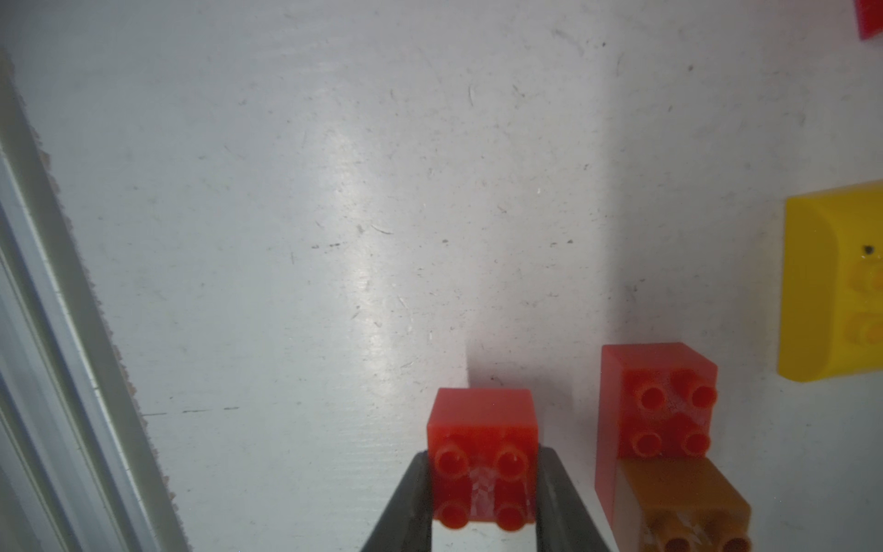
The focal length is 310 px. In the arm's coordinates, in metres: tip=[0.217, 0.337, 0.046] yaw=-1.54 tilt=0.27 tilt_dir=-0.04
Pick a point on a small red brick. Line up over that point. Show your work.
Small red brick: pixel (482, 431)
Going straight down, the gripper lands at: (472, 463)
Gap right in the picture ≈ 0.002 m
Gap up in the picture ≈ 0.016 m
Picture right, in the arm's axes = (cos(yaw), sin(yaw)) = (cos(-1.54), sin(-1.54)) = (0.031, -1.000)
Picture up, in the arm's axes = (-sin(yaw), cos(yaw)) = (1.000, 0.031)
Move = gap right * picture right + gap up * picture up = 0.002 * (0.031, -1.000) + 0.016 * (1.000, 0.031) = (0.016, -0.002) m
Goal = tip + move = (0.217, 0.337) + (0.016, -0.002) = (0.233, 0.335) m
Length of the move = sqrt(0.016^2 + (-0.002)^2) = 0.016 m
Lined up before moving (within 0.02 m)? 0.016 < 0.02, so yes
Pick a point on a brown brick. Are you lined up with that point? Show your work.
Brown brick: pixel (684, 496)
Going straight down, the gripper lands at: (472, 463)
Gap right in the picture ≈ 0.062 m
Gap up in the picture ≈ -0.005 m
Picture right, in the arm's axes = (cos(yaw), sin(yaw)) = (cos(-1.54), sin(-1.54)) = (0.031, -1.000)
Picture up, in the arm's axes = (-sin(yaw), cos(yaw)) = (1.000, 0.031)
Move = gap right * picture right + gap up * picture up = 0.062 * (0.031, -1.000) + (-0.005) * (1.000, 0.031) = (-0.003, -0.062) m
Goal = tip + move = (0.217, 0.337) + (-0.003, -0.062) = (0.214, 0.275) m
Length of the move = sqrt((-0.003)^2 + (-0.062)^2) = 0.062 m
Lined up (within 0.02 m)? 0.062 >= 0.02, so no
